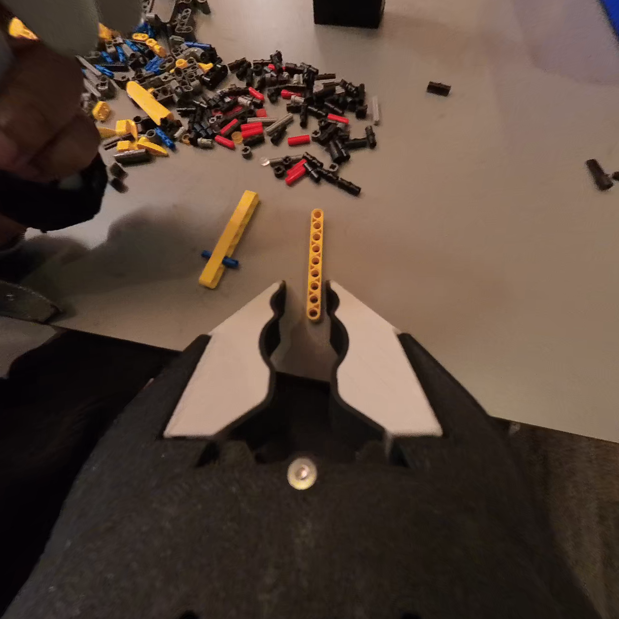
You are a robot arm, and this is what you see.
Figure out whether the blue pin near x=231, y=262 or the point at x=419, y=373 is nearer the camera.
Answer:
point at x=419, y=373
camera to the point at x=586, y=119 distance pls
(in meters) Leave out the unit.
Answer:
0.176
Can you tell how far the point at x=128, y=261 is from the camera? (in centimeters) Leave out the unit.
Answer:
17.2
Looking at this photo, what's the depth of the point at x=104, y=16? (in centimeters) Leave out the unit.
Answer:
9.6
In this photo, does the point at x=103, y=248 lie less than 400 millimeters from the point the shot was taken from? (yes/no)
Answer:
yes
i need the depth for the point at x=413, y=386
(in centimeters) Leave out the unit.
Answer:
7.6
